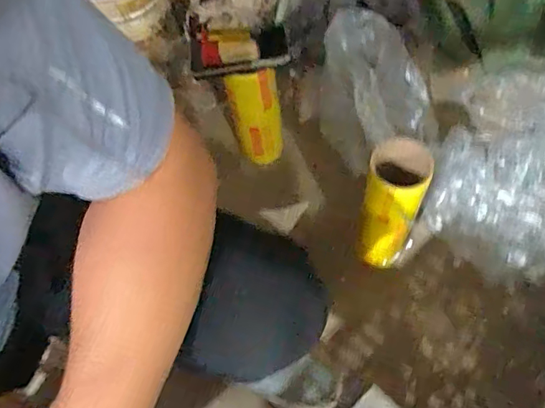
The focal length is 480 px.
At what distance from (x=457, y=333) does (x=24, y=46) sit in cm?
80.2

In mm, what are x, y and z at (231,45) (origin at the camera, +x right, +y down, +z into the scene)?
(-64, -248, 763)

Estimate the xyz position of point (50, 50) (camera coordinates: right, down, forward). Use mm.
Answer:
(-116, -80, 261)

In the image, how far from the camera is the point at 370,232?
74.6 cm

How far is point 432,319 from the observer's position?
857mm

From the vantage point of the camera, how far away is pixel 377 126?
0.860m

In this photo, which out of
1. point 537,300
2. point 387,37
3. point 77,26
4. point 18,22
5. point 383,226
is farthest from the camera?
point 387,37

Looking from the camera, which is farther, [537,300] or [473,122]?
[473,122]

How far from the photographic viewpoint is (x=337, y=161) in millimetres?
1014

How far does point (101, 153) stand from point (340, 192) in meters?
0.738

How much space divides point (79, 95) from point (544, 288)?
81.4 cm

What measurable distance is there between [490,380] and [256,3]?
0.986 metres

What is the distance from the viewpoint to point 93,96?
0.942ft

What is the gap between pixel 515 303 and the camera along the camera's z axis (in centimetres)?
82.9

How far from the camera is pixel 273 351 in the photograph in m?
0.386

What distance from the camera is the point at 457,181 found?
35.95 inches

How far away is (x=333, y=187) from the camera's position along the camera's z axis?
1007 millimetres

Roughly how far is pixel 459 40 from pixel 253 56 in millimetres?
559

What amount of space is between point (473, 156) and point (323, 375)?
0.496 metres

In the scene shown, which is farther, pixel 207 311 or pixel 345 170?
pixel 345 170

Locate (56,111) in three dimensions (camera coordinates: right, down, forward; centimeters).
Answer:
(-11.7, -5.1, 27.1)

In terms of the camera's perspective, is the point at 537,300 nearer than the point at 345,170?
Yes

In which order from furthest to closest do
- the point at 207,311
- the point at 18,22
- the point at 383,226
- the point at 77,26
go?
1. the point at 383,226
2. the point at 207,311
3. the point at 77,26
4. the point at 18,22
